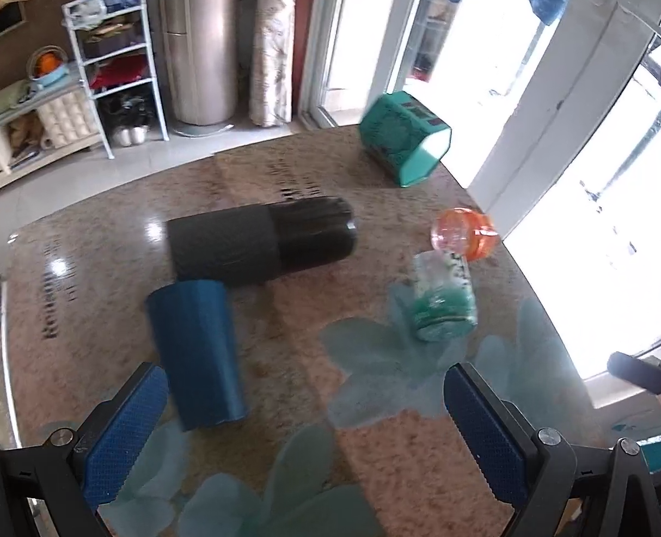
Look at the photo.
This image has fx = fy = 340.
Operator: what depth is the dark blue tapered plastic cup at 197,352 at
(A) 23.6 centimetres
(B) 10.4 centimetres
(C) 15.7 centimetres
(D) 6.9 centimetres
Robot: A
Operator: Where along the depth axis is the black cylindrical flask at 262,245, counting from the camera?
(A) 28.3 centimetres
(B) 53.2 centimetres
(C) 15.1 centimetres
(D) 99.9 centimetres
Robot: A
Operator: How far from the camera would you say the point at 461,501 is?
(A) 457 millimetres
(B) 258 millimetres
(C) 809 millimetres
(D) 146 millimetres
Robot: B
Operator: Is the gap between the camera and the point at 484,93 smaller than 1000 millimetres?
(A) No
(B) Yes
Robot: A
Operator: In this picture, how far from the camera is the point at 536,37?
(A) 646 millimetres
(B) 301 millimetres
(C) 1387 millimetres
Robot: C
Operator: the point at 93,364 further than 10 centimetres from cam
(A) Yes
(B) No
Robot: A
